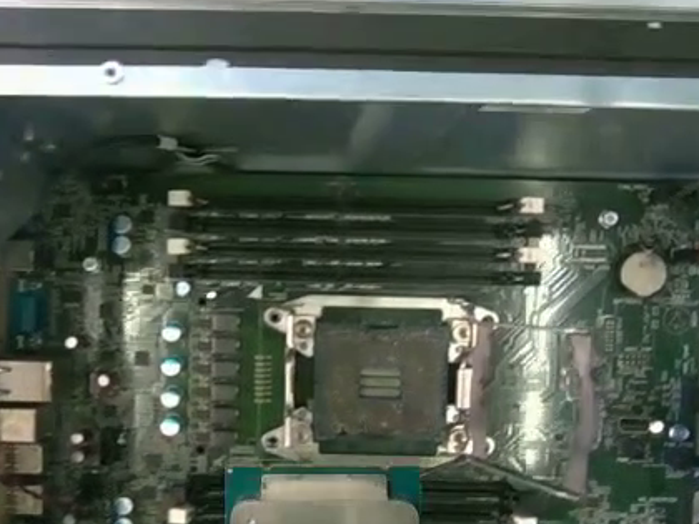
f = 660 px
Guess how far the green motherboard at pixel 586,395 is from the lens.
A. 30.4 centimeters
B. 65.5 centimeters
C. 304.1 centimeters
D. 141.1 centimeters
A
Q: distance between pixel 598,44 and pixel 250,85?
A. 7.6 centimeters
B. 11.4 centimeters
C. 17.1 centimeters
A
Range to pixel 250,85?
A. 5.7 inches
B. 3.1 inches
A
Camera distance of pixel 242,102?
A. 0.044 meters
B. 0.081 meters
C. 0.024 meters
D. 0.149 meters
D
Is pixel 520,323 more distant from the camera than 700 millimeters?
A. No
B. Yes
A
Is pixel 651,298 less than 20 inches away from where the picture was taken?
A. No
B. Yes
B
